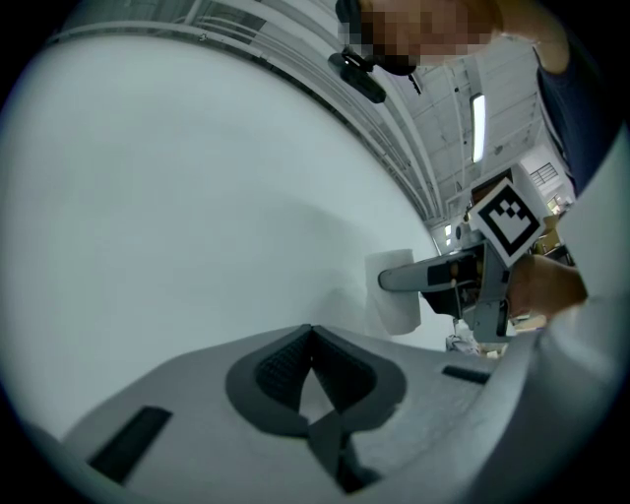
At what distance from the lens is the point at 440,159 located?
163.8cm

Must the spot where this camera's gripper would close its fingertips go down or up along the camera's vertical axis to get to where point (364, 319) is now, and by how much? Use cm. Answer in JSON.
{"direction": "down", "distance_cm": 5.9}

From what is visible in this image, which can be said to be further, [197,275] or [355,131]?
[355,131]

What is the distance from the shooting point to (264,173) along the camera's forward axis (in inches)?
7.98

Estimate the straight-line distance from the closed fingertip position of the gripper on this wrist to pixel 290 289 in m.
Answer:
0.065

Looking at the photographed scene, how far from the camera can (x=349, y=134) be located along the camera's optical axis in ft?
3.258

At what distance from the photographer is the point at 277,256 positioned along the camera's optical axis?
167mm

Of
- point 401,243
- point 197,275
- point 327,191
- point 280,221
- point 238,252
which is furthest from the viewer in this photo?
point 401,243

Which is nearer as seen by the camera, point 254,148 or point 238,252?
point 238,252

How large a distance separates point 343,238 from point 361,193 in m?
0.269

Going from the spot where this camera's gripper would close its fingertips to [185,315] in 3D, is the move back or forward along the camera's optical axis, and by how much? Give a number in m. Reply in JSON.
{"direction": "back", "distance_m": 0.020}

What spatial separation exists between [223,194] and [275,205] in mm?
67

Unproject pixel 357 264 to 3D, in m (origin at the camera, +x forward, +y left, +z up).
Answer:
(0.275, -0.081, -0.023)

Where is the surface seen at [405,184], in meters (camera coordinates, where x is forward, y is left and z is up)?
(2.020, -1.420, 1.076)

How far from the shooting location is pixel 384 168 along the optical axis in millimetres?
1406

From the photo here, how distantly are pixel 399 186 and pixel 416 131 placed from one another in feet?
2.441

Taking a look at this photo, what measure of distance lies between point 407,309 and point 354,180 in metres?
0.442

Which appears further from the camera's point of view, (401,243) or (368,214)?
(401,243)

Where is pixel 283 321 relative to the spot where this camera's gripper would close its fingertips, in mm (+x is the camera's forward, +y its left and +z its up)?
(33, 41, -18)

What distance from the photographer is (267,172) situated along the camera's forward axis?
8.15 inches

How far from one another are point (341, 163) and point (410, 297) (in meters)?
0.463

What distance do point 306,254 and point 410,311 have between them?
15.5 centimetres

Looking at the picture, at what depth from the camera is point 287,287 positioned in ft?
0.530

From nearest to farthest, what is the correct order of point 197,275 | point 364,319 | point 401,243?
point 197,275 → point 364,319 → point 401,243

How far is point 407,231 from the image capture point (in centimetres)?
74.9

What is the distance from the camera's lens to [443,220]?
3.008 metres

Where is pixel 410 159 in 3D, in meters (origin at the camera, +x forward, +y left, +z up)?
(1.383, -1.110, 1.075)
